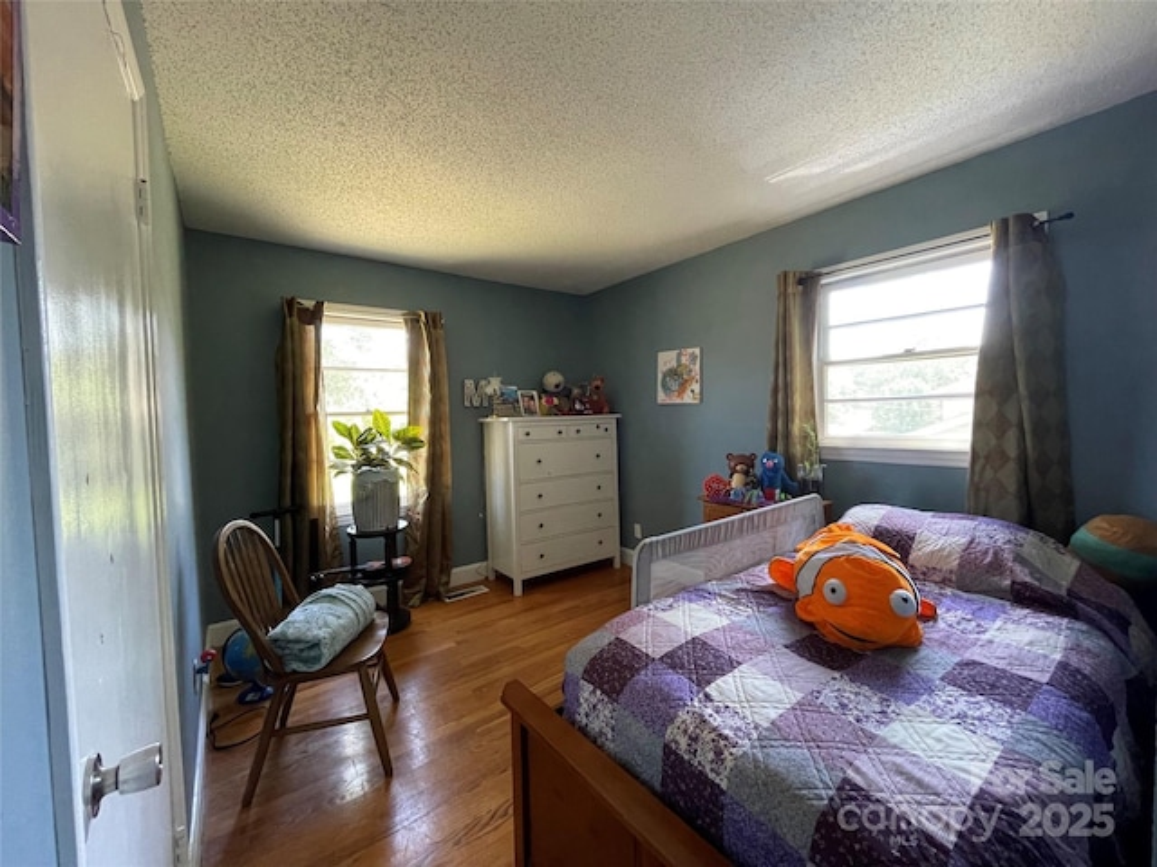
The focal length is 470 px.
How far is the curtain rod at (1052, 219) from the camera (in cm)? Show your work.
Edges: (1033, 222), (1074, 212)
Real size ≈ 16.9 cm
Size in pixels = √((1074 − 1033)² + (222 − 212)²) = 42 px
Depth = focal length × real size / size in pixels = 470 × 16.9 / 42 = 189.1 cm
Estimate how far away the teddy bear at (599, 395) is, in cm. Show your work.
Edges: (594, 376), (602, 414)
Real size ≈ 32.8 cm
Size in pixels = √((602 − 594)² + (414 − 376)²) = 39 px
Depth = focal length × real size / size in pixels = 470 × 32.8 / 39 = 395.3 cm
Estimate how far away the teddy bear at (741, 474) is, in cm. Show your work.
Edges: (740, 453), (740, 502)
Real size ≈ 29.8 cm
Size in pixels = 502 − 453 = 49 px
Depth = focal length × real size / size in pixels = 470 × 29.8 / 49 = 285.8 cm
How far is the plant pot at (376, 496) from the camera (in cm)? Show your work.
Edges: (376, 467), (376, 532)
Real size ≈ 38.4 cm
Size in pixels = 532 − 467 = 65 px
Depth = focal length × real size / size in pixels = 470 × 38.4 / 65 = 277.7 cm
